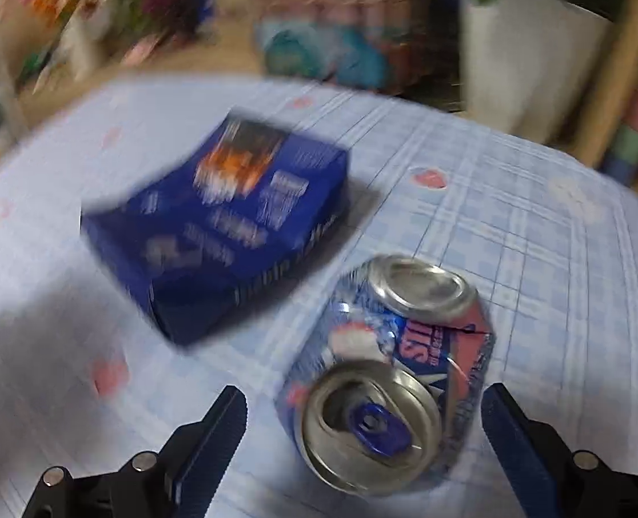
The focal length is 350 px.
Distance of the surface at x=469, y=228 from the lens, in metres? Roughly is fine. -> 0.22
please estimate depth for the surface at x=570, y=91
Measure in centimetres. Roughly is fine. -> 29
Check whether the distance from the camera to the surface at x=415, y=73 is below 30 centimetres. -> No.
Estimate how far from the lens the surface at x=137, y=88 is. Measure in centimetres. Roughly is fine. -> 47
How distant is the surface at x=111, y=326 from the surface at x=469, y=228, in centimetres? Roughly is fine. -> 23
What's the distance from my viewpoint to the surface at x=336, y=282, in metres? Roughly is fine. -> 0.19
